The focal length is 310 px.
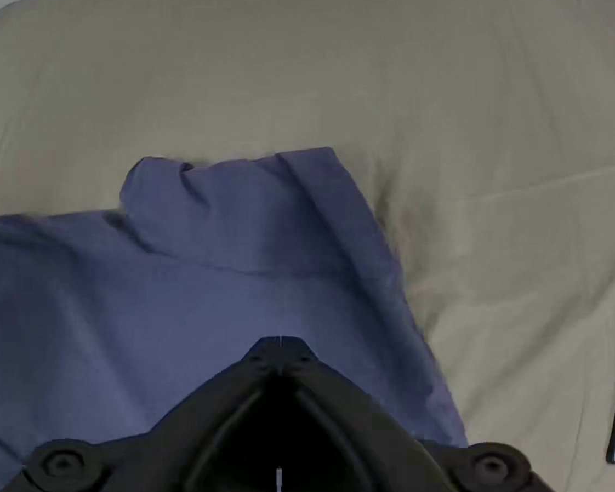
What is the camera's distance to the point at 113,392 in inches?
7.28

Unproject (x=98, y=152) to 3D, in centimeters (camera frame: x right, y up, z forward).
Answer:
(-19.8, 8.4, 24.1)

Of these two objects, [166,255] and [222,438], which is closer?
[222,438]

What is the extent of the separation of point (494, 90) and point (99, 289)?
1.290ft

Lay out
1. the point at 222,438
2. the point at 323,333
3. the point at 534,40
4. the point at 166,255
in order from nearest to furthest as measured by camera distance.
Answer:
the point at 222,438, the point at 323,333, the point at 166,255, the point at 534,40

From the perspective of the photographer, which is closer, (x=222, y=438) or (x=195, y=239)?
(x=222, y=438)

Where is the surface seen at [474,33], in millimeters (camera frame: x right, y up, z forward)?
(198, 233, 266)

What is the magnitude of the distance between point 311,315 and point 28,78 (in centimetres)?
52.4

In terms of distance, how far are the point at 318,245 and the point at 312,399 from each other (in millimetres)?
134

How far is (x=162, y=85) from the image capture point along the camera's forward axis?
261mm

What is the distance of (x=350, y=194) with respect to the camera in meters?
0.20

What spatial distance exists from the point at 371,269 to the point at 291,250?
0.05 meters

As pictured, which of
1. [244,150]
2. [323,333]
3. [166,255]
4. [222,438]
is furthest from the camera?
[244,150]

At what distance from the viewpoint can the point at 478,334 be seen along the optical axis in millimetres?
189

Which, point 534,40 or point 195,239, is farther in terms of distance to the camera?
point 534,40

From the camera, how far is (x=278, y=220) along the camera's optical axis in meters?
0.20

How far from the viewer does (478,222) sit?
0.688 ft

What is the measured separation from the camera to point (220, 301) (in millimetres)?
201

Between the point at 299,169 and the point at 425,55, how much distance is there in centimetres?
19.2

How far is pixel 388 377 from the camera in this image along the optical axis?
0.602ft

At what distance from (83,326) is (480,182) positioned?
1.078ft

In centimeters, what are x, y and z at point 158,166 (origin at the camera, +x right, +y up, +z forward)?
(-11.2, 5.8, 21.1)

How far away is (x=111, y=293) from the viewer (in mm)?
208
